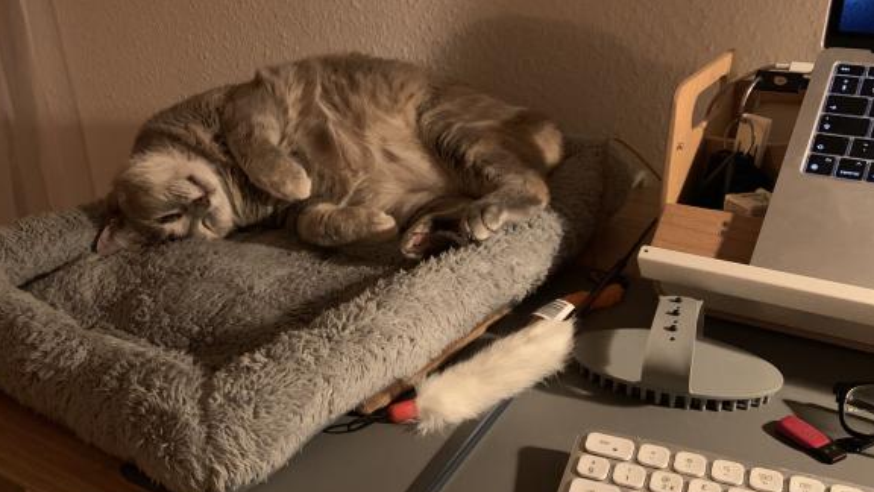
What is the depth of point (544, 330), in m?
0.685
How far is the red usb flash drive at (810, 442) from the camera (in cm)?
61.9
